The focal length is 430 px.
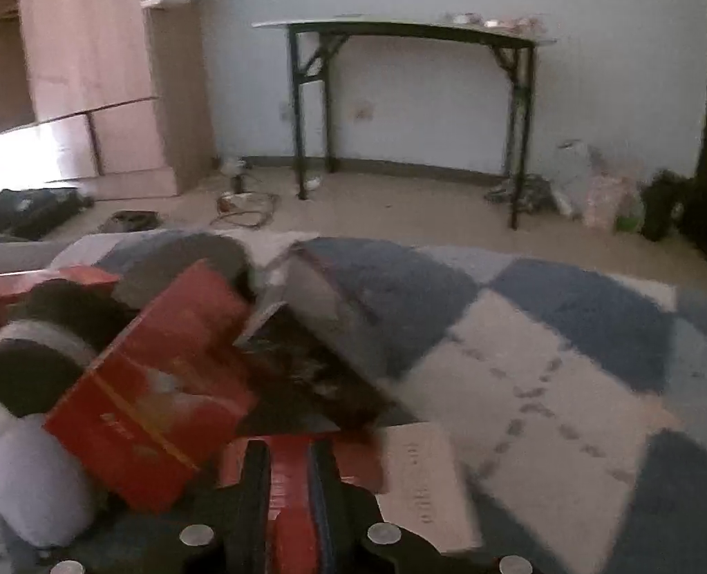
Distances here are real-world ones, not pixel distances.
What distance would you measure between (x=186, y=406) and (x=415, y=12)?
1636 millimetres

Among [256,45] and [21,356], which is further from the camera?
[256,45]

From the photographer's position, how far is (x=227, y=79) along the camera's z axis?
160.3 cm

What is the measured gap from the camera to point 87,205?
1.55 metres

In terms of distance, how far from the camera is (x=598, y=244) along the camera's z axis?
1.30 meters

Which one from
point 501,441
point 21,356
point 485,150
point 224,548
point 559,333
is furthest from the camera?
point 485,150

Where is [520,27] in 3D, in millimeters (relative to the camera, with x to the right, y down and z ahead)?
(481, -712, 950)

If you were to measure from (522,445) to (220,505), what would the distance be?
0.13m

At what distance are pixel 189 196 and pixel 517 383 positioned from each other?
1588 mm

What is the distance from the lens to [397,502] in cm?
12.1

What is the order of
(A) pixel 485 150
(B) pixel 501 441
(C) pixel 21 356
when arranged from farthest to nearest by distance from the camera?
(A) pixel 485 150 > (B) pixel 501 441 > (C) pixel 21 356

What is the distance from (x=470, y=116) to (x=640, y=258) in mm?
819

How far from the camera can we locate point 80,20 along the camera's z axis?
1.14m

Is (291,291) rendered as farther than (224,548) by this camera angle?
Yes

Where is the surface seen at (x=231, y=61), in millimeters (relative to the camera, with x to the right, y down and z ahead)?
(-462, -952, 1556)

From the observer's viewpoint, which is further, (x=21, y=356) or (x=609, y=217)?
(x=609, y=217)

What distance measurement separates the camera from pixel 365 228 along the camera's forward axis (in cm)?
131.3

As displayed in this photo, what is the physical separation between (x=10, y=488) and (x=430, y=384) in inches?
7.24

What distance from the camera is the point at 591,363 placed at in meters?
0.19

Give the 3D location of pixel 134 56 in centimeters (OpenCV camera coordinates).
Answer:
(-74.3, -86.9, 124.2)

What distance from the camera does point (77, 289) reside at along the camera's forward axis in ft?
0.51

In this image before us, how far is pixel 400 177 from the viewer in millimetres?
1696

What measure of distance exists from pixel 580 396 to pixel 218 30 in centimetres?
183.0
